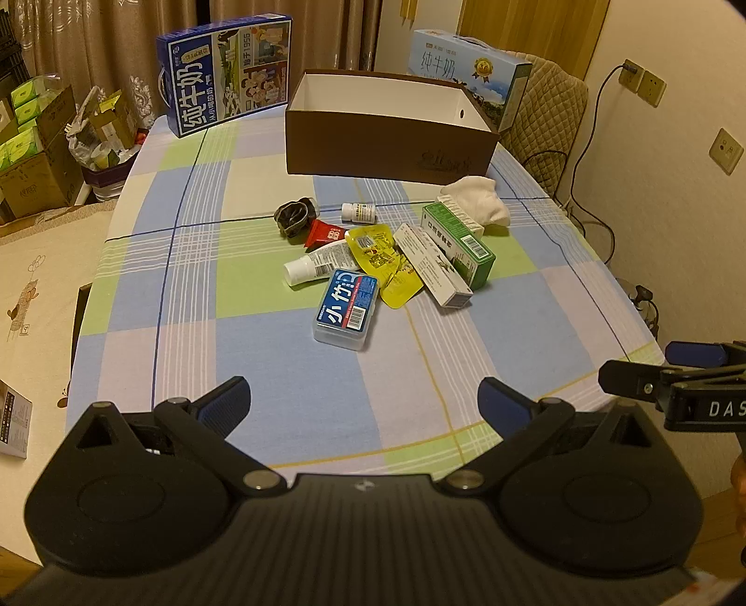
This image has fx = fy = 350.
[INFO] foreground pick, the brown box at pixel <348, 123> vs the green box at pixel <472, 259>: The green box.
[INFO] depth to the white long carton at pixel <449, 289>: 0.387 m.
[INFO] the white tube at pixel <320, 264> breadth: 0.034 m.
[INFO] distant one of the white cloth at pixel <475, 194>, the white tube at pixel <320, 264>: The white cloth.
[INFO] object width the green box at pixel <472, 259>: 0.044 m.
